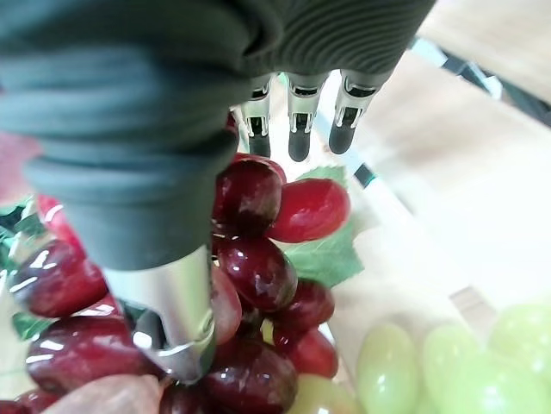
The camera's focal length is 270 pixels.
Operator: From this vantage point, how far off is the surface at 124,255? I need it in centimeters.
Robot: Approx. 6.1cm.
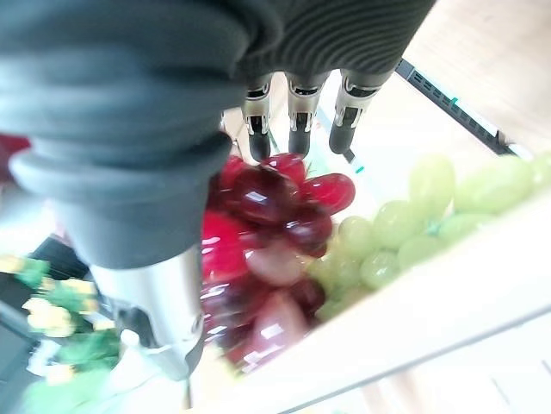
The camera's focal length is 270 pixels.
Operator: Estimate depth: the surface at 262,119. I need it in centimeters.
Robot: Approx. 15.0cm.
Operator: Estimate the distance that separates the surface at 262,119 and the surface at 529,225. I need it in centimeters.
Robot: Approx. 12.0cm.
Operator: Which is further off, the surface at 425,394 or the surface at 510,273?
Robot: The surface at 425,394.
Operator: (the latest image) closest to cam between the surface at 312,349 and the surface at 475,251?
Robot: The surface at 475,251.
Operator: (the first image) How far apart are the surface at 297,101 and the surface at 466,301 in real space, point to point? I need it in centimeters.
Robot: Approx. 14.3cm.
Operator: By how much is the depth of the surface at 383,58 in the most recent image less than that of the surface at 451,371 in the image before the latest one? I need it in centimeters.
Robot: 4.3cm.
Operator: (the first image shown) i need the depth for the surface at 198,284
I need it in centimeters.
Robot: Approx. 7.2cm.
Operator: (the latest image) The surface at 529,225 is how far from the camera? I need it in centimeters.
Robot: Approx. 8.5cm.
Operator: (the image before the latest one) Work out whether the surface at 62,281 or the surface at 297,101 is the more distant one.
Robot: The surface at 297,101.
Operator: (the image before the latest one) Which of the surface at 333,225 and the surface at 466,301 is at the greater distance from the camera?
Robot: The surface at 466,301.
